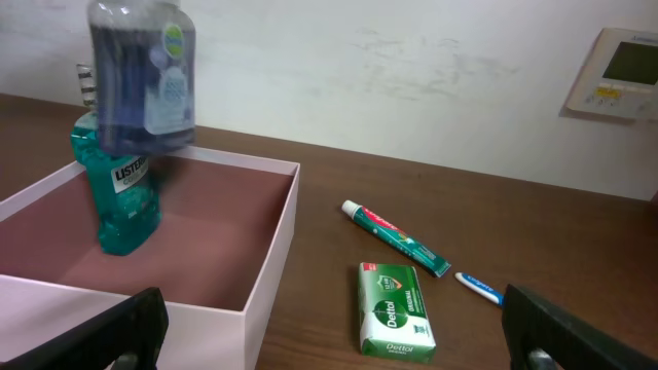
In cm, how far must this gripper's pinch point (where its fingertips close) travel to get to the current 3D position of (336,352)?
20.0

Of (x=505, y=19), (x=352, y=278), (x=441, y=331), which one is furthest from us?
(x=505, y=19)

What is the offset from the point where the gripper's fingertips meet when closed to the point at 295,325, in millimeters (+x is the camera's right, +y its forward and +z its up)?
(-26, 189, -86)

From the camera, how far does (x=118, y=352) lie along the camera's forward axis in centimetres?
7.5

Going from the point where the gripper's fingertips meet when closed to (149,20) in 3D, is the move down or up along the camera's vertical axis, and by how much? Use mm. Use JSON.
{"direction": "up", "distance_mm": 144}

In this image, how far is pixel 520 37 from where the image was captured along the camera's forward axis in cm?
50.7

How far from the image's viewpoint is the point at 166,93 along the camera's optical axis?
0.245m

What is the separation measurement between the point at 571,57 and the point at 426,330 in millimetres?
499

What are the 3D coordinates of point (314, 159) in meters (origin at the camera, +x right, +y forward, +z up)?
(-0.021, 0.577, 0.042)

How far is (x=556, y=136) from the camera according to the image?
22.56 inches

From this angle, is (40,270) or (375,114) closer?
(40,270)

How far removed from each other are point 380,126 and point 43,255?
495 mm

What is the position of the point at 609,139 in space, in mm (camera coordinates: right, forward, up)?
(485, 565, 77)

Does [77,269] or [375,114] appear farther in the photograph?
[375,114]

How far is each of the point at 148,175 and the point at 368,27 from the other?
395mm

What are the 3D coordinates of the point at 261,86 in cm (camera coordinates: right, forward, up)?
(-11.4, 59.1, 17.2)

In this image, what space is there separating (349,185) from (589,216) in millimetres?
393

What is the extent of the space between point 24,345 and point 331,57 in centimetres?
50.8

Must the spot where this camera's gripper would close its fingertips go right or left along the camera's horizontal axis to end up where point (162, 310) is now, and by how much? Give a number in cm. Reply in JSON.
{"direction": "left", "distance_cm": 4.6}

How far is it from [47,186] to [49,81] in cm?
51.6

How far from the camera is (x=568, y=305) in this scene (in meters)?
0.347

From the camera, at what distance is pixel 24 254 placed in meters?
0.254

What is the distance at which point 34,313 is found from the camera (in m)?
0.186

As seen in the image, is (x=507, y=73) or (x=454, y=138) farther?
(x=454, y=138)

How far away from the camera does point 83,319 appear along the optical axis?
0.183 metres

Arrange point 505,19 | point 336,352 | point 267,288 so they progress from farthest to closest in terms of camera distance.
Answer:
point 505,19, point 336,352, point 267,288

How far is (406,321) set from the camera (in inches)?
10.57
